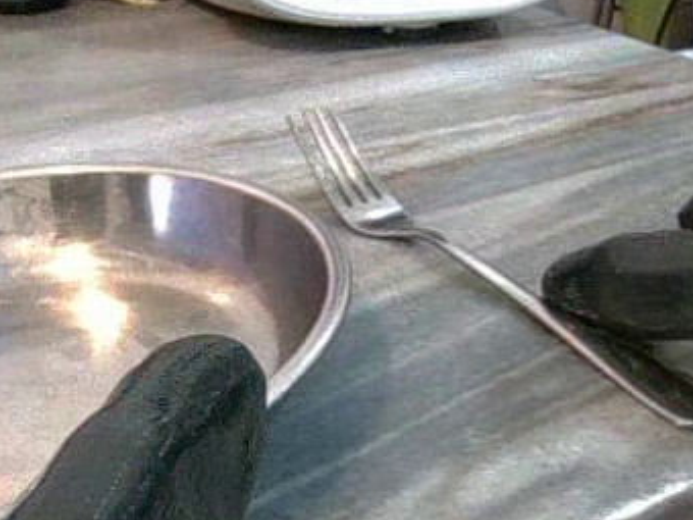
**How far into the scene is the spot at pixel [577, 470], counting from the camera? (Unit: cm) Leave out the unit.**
18.3

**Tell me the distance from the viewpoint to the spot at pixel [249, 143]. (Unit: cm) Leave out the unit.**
37.2

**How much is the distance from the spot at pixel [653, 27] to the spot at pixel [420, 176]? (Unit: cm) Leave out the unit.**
58.5

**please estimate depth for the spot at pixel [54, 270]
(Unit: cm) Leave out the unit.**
25.1

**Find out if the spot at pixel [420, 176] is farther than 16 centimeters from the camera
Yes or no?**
Yes.

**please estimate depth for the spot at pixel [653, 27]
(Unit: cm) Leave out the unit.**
81.3

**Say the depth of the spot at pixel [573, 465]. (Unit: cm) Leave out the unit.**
18.3

